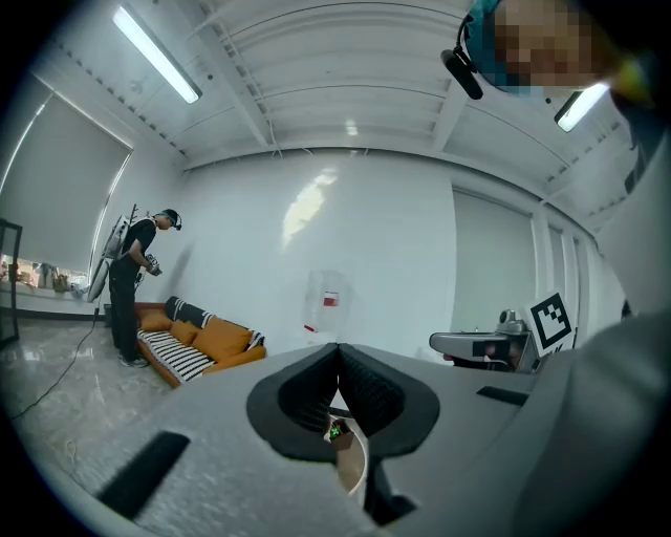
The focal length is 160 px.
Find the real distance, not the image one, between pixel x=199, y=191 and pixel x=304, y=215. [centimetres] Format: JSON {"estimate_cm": 186.2}
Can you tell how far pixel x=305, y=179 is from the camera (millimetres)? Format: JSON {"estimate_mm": 1597}
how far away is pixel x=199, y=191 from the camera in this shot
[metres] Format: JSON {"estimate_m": 1.816}
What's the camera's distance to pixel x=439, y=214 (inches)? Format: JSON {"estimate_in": 54.1}
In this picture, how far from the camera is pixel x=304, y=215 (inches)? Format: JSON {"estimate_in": 59.8}
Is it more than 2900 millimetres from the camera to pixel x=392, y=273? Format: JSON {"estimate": false}
